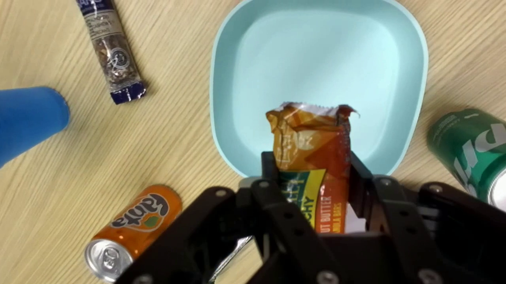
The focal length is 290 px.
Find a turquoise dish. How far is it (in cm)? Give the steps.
Pixel: (316, 55)
Opposite edges: (209, 88), (424, 88)
Size in the image = 424 - 209 = 215 px
Real size: about 19.2 cm
Distance from the camera = focal length * real size / size in the image = 290 * 19.2 / 215 = 25.9 cm
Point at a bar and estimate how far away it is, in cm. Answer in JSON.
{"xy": [310, 134], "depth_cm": 14.1}
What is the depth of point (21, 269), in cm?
46.9
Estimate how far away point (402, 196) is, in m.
0.117
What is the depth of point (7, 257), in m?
0.468
